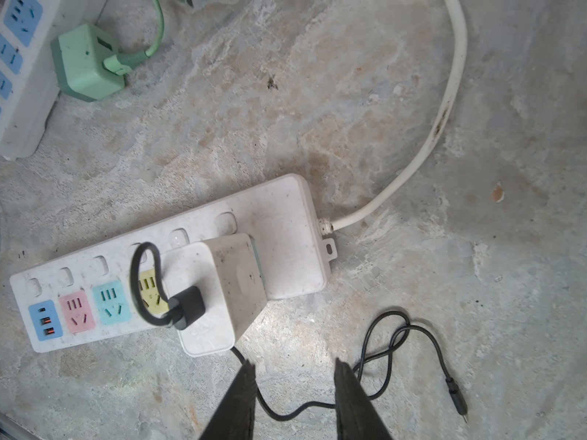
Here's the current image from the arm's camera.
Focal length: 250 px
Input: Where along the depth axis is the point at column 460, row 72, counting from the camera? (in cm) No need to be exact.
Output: around 16cm
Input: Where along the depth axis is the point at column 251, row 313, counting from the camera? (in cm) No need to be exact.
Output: around 15cm
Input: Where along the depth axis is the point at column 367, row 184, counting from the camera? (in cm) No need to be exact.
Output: around 19cm
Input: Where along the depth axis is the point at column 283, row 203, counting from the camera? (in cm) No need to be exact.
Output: around 17cm
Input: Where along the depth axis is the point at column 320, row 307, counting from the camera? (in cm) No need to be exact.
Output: around 20cm
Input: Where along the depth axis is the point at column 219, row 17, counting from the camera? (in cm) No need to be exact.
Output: around 21cm
